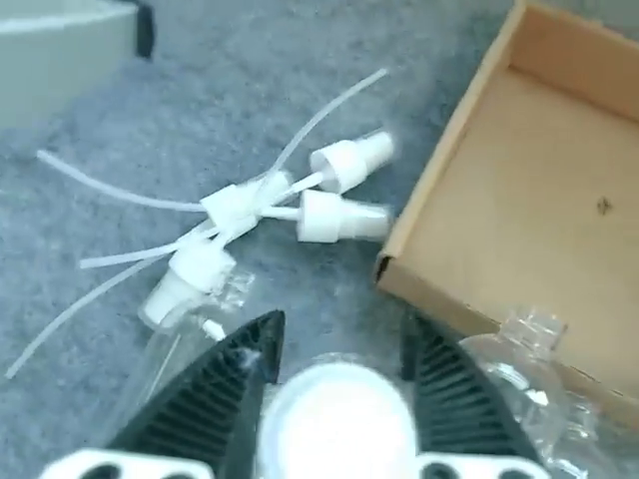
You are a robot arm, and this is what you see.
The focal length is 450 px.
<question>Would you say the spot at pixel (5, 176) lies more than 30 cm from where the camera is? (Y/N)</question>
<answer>N</answer>
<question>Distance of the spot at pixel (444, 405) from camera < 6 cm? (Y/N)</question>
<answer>N</answer>
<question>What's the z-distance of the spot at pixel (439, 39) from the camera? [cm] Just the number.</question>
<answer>25.4</answer>
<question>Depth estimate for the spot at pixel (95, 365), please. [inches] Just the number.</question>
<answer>7.4</answer>
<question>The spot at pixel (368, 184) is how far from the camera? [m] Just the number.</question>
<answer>0.222</answer>
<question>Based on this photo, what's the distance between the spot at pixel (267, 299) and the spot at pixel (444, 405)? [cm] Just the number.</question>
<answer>12.2</answer>
